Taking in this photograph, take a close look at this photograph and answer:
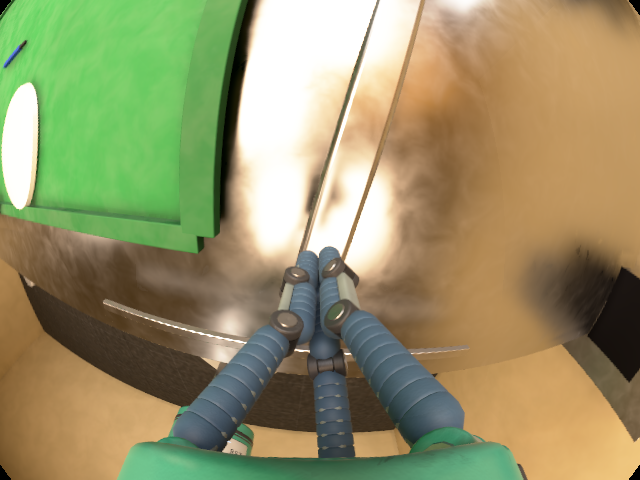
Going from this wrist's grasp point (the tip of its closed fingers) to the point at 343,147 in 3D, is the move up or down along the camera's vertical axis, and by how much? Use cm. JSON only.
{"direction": "up", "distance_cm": 10.4}

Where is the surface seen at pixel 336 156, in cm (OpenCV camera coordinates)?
(1.5, -7.6, 20.4)

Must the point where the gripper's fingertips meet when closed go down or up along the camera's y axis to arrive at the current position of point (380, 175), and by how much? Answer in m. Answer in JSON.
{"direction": "up", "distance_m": 0.087}

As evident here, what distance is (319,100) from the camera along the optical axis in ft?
0.664

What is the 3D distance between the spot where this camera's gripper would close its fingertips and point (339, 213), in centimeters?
7.6

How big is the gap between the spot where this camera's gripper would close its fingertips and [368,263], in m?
0.115

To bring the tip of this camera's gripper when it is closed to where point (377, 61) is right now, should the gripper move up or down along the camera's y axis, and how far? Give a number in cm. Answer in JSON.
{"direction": "up", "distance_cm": 18.6}

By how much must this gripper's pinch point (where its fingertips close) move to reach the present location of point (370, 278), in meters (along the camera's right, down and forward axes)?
(0.060, 0.025, 0.107)

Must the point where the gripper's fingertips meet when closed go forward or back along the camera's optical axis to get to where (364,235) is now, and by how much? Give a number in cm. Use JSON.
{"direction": "forward", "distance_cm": 8.8}

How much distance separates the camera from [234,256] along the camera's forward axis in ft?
0.860

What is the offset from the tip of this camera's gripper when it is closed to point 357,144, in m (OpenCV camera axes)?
(0.034, -0.107, 0.034)

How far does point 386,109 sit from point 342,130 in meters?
0.047

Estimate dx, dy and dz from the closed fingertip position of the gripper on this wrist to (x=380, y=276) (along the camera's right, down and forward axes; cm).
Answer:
(7.2, 2.3, 10.7)

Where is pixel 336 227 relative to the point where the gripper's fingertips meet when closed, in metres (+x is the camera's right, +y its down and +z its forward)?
(0.016, -0.033, 0.063)

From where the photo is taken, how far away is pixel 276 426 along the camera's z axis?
2.062 metres

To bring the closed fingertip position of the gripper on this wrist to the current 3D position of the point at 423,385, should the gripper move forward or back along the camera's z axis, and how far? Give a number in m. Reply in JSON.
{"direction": "back", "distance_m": 0.121}

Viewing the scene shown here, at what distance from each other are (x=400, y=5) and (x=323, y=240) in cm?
26.5

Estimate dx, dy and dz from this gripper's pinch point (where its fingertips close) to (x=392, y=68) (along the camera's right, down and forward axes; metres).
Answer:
(0.068, -0.180, 0.006)

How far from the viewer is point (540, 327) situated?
33.3 cm

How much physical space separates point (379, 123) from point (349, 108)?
31 millimetres
